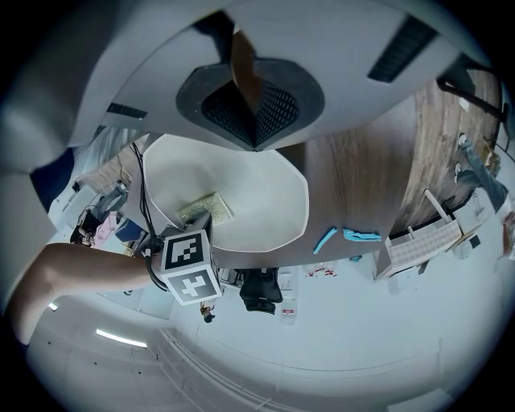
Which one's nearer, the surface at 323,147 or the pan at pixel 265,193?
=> the surface at 323,147
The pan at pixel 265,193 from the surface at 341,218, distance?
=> around 23.3 centimeters
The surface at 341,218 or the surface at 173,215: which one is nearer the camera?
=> the surface at 173,215
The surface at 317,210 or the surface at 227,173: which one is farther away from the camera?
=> the surface at 317,210
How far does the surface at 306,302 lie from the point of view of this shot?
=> around 182.3 centimeters
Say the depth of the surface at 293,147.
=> around 19.0 centimeters
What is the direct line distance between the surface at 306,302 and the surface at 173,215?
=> around 258.3 centimeters
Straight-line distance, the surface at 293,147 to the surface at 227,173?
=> around 13.9 centimeters
